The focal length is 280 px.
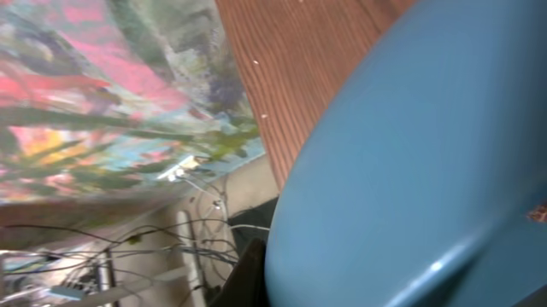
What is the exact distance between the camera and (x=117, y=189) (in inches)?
46.09

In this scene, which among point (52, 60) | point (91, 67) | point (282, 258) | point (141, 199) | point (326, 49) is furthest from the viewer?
point (141, 199)

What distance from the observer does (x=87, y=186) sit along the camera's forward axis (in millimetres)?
1036

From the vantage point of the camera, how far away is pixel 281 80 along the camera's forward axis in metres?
0.356

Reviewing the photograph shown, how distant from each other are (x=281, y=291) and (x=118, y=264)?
2222 mm

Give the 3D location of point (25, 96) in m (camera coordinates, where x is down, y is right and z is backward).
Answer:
(-0.108, -0.476, -0.522)

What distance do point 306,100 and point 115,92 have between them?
1.535 feet

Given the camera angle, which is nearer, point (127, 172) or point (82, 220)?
point (127, 172)

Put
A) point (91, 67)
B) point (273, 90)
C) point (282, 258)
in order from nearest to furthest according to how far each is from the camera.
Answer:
point (282, 258), point (273, 90), point (91, 67)

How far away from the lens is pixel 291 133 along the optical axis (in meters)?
0.342

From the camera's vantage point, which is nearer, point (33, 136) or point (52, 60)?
point (52, 60)

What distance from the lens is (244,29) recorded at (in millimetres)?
398

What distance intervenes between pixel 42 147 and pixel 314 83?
2.437ft

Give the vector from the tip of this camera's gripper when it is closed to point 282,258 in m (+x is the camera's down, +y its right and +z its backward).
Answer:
(-0.008, 0.003, 0.027)

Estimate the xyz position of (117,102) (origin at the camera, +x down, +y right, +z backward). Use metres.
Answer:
(-0.117, -0.363, -0.633)

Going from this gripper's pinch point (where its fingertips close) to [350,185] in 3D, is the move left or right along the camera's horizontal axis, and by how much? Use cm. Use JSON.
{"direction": "right", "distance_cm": 1.7}

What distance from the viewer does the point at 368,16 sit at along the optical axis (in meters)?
0.301

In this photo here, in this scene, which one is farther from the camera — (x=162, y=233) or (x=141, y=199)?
(x=162, y=233)

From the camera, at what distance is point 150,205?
5.174ft

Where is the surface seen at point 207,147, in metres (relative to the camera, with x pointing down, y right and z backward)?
(-0.025, -0.261, -1.064)

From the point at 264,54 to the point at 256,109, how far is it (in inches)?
2.99

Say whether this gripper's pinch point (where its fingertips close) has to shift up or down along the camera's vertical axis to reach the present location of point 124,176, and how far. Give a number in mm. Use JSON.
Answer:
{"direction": "down", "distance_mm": 52}

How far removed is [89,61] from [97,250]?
1.765m

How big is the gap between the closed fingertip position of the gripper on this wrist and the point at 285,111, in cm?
27.0

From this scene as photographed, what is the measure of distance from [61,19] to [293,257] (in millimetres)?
516

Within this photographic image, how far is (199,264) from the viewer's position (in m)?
1.489

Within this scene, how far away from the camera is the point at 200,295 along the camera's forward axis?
1.459 meters
